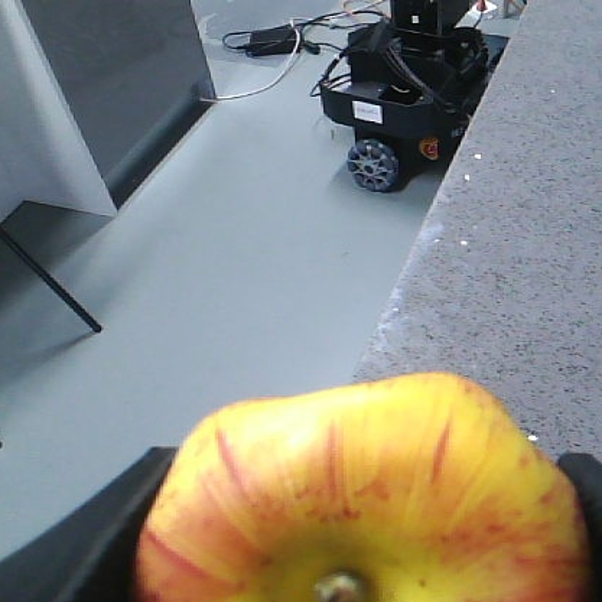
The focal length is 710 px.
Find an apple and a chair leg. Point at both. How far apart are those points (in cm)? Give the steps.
Apple: at (370, 537), depth: about 9.1 cm
Chair leg: at (55, 288), depth: about 164.3 cm
Gap across the image: about 73.5 cm
Depth gap = 164.3 - 9.1 = 155.2 cm
Total distance = sqrt(gap across the image^2 + depth gap^2) = sqrt(73.5^2 + 155.2^2) = 171.7 cm
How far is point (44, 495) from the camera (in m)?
1.436
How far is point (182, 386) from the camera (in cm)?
159.5
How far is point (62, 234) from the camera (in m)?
1.999
